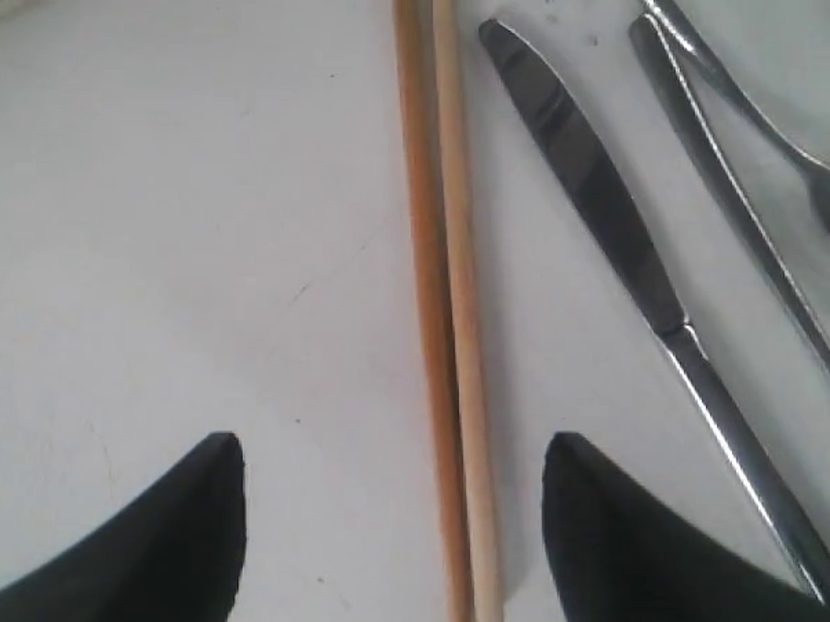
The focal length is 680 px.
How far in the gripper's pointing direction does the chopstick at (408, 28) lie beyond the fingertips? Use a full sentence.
The along-axis distance from the fingertips to the chopstick at (408, 28) works out to 116 millimeters.
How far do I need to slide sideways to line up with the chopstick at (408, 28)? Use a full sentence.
The lateral shift required before the jaws line up with the chopstick at (408, 28) is 5 millimeters right.
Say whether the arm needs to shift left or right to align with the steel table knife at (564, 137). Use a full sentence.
To reach the steel table knife at (564, 137), the hand has to go right.
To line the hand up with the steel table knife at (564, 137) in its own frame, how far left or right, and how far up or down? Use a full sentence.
In the end effector's frame, pointing the fingers straight at the steel table knife at (564, 137) calls for a shift of 50 millimeters right and 47 millimeters up.
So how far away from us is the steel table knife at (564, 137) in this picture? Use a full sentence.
Seen from the camera, the steel table knife at (564, 137) lies at a depth of 199 millimeters.
